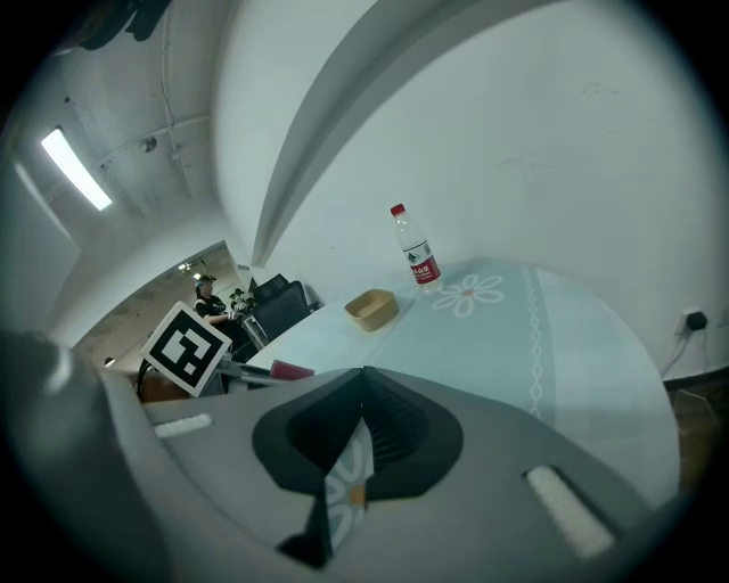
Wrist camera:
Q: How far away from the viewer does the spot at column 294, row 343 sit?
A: Its depth is about 57.0cm.
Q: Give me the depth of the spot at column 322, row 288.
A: That's 145.3cm.
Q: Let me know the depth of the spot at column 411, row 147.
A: It's 44.2cm away.
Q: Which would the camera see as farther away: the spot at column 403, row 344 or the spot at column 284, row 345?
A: That's the spot at column 284, row 345.
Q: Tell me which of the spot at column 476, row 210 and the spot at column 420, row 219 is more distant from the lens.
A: The more distant is the spot at column 420, row 219.
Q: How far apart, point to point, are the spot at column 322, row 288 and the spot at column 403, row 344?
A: Somewhere around 123.5cm.
